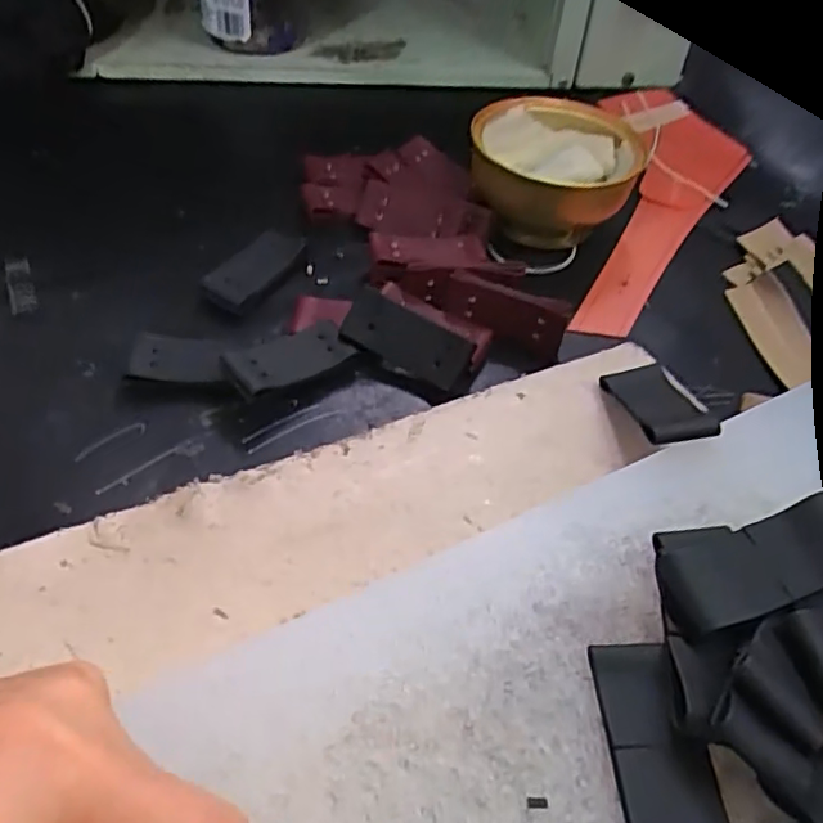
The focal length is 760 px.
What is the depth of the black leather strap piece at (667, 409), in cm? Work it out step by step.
Edges: (600, 378), (720, 432)
True size ≈ 5.6 cm
Size in the image = √((720 - 600)² + (432 - 378)²) = 132 px
Distance = focal length · true size / size in the image = 760 · 5.6 / 132 = 32.2 cm
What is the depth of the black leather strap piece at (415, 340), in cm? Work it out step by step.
Edges: (347, 312), (469, 380)
True size ≈ 6.9 cm
Size in the image = √((469 - 347)² + (380 - 312)²) = 140 px
Distance = focal length · true size / size in the image = 760 · 6.9 / 140 = 37.5 cm
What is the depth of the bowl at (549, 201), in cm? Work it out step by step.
Edges: (470, 167), (644, 167)
True size ≈ 10.7 cm
Size in the image = 644 - 470 = 174 px
Distance = focal length · true size / size in the image = 760 · 10.7 / 174 = 46.7 cm
